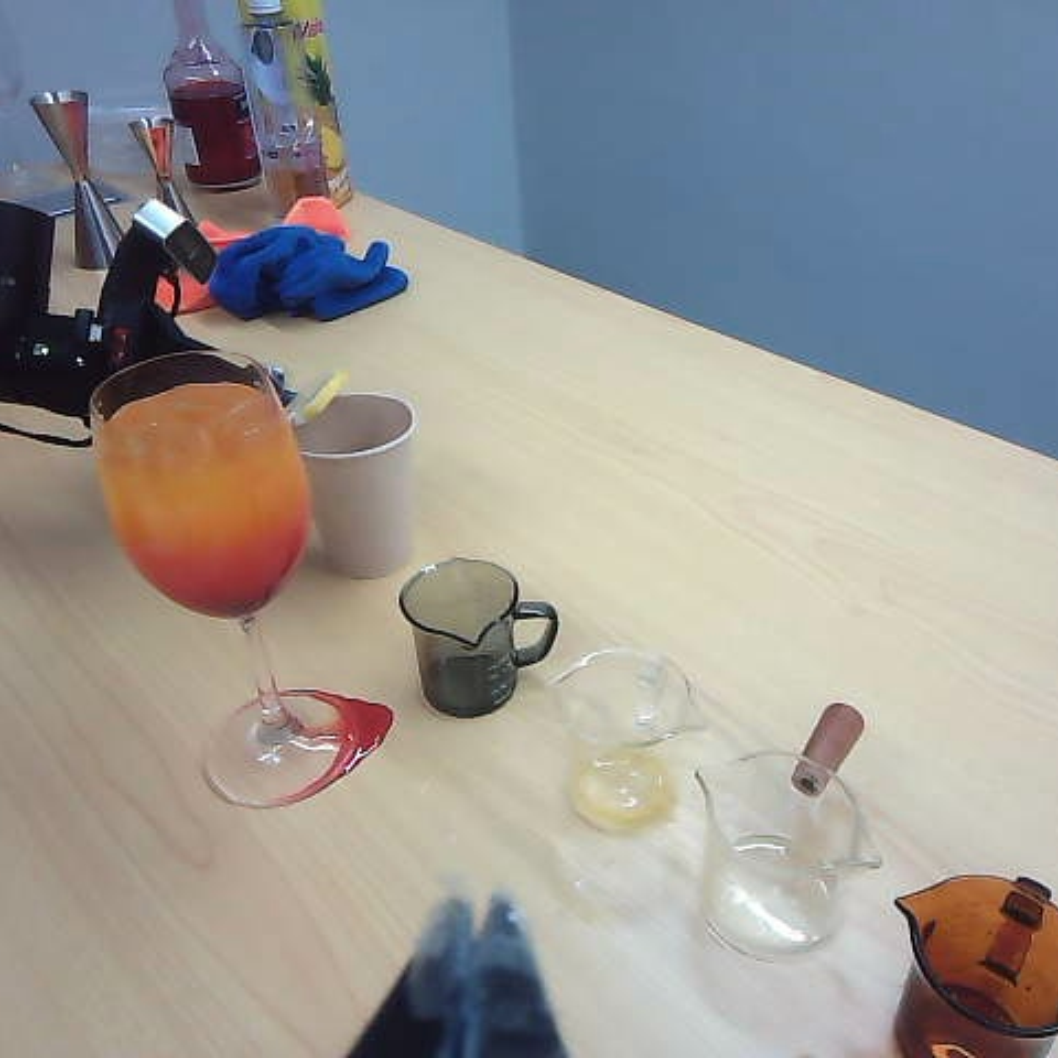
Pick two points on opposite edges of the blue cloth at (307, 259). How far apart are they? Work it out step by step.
True size ≈ 7.8 cm
Edges: (306, 315), (309, 227)
Size in the image = sqrt((309 - 306)^2 + (315 - 227)^2) = 88 px
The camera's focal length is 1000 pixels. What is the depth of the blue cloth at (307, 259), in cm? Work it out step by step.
Depth = focal length * true size / size in the image = 1000 * 7.8 / 88 = 88.6 cm
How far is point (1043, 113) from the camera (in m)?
1.48
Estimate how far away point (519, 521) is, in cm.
65.4
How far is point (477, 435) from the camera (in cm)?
74.5
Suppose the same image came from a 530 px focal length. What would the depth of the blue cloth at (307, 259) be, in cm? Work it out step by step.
Depth = focal length * true size / size in the image = 530 * 7.8 / 88 = 47.0 cm
